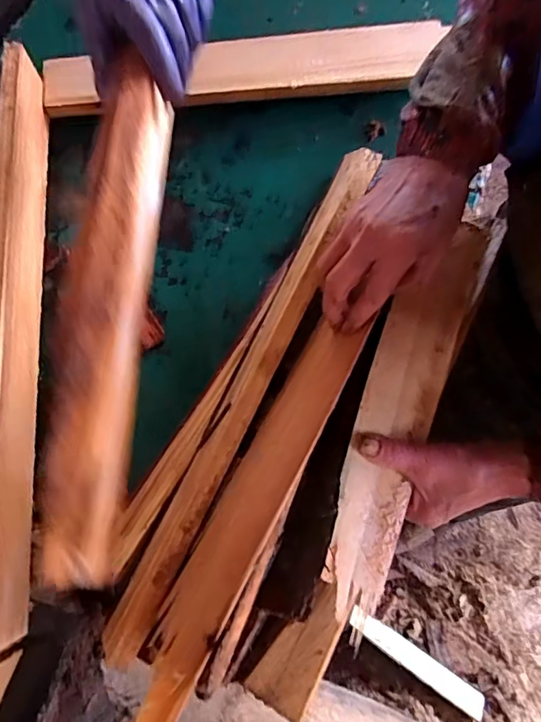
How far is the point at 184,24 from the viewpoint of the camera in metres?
0.389

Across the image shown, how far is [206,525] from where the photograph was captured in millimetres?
420

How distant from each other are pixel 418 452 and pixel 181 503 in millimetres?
209

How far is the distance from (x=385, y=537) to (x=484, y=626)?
3.067 ft

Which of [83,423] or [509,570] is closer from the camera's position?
[83,423]

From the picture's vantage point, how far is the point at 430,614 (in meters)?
1.151

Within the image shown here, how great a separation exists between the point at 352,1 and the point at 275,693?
80.3 cm

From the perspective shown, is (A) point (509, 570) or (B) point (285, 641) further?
(A) point (509, 570)

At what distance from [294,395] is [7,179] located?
362 millimetres

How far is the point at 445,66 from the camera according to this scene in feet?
1.239

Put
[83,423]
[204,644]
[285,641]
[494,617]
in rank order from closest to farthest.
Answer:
1. [83,423]
2. [204,644]
3. [285,641]
4. [494,617]

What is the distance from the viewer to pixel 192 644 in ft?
1.204

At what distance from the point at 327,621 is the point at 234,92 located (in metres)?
0.568

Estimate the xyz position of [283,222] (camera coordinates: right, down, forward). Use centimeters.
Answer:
(1.5, -16.0, 58.1)

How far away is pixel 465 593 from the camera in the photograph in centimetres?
116.4

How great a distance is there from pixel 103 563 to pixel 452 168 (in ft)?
1.143

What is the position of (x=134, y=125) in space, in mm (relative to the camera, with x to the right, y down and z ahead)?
(-94, -162, 344)

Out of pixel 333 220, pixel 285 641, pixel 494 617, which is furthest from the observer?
pixel 494 617

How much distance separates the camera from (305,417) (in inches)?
16.19

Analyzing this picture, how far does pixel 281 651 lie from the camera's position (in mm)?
413

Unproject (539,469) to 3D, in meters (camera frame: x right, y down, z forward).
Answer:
(0.207, 0.083, 0.385)

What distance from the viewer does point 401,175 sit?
15.03 inches

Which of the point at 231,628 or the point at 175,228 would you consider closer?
the point at 231,628
